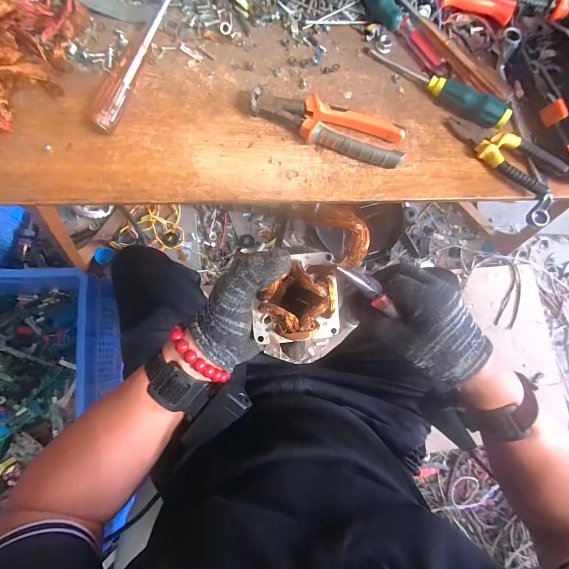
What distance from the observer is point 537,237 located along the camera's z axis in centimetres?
127.9

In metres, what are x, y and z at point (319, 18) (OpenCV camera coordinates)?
(0.047, -0.355, 0.405)

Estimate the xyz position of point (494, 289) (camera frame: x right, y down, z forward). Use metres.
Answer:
(0.795, 0.019, 1.150)

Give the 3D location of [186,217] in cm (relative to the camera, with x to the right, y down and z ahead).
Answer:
(-34.8, -24.0, 108.0)

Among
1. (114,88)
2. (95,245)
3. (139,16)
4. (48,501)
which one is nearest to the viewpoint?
(48,501)

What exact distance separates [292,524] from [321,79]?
47.6 cm

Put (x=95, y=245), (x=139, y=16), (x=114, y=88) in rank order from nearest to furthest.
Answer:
(x=114, y=88)
(x=139, y=16)
(x=95, y=245)

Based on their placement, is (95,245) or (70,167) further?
(95,245)

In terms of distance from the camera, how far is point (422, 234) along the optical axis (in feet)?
3.88

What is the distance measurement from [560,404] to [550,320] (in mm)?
313

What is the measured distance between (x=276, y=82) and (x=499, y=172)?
31.5cm

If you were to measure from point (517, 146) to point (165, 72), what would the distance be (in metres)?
0.46

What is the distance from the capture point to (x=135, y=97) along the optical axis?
1.205 feet

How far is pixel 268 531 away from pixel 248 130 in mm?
401

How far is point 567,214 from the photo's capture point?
1302mm

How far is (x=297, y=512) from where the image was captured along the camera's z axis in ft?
0.75

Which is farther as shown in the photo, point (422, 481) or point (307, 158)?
point (422, 481)

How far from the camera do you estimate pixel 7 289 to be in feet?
2.80

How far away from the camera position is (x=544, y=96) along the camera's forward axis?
1.317 feet

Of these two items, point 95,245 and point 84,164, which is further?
point 95,245

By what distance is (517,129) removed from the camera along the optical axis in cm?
41.1

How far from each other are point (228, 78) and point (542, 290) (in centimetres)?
140.6

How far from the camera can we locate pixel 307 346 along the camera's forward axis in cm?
100.3
